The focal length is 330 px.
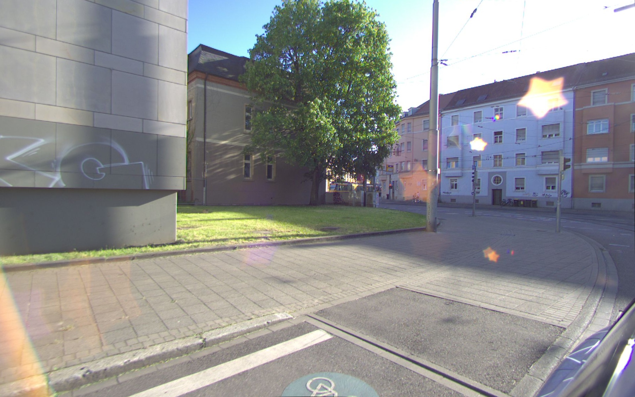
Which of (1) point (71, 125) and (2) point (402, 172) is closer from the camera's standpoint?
(1) point (71, 125)

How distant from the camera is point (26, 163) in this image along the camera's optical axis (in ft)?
21.3

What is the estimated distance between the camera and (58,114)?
6.79 m

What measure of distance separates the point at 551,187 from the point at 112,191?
57.2 meters

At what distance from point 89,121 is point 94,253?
2.74 meters

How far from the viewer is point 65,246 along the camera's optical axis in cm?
705

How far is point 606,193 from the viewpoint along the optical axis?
39.4 meters

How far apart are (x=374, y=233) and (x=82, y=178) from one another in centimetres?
837

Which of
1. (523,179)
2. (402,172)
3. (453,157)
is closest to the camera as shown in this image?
(523,179)

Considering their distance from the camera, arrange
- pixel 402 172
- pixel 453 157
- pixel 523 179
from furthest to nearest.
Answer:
1. pixel 402 172
2. pixel 453 157
3. pixel 523 179

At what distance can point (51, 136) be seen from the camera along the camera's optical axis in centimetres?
674

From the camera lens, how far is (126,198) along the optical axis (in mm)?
7750

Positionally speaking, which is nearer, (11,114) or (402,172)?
(11,114)

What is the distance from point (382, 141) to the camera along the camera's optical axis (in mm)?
23130

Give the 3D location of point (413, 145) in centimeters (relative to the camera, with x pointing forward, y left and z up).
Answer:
(5929, -1808, 850)

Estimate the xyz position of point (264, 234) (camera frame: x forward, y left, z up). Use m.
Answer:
(9.94, 1.48, -1.14)

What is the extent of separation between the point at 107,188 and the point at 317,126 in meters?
15.3

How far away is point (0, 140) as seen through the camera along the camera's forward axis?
6247 millimetres

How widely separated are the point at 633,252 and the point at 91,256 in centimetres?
1308

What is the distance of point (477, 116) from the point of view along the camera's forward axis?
167ft

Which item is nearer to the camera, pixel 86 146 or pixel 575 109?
pixel 86 146

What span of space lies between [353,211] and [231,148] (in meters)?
12.3

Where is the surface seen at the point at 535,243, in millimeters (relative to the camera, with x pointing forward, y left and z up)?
(10199, -6901, -1462)
